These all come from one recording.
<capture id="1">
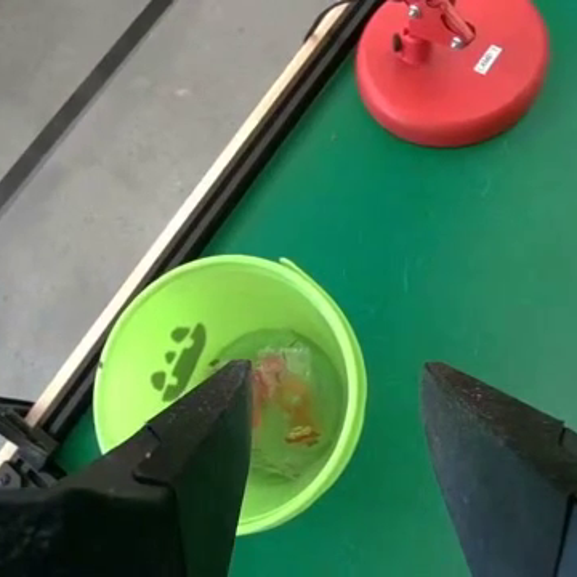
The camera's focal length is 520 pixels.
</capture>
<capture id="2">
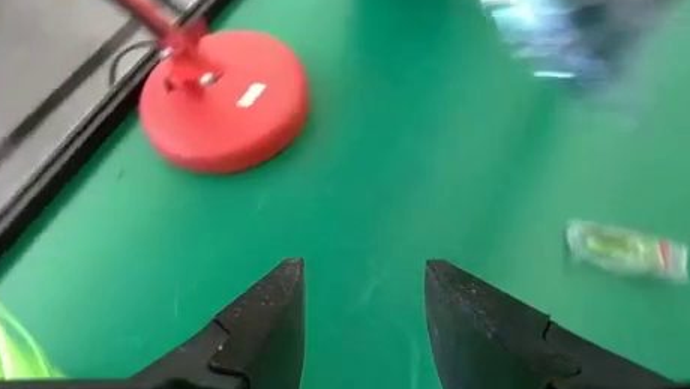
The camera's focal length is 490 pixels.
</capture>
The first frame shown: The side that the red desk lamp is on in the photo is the right.
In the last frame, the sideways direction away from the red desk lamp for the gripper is right.
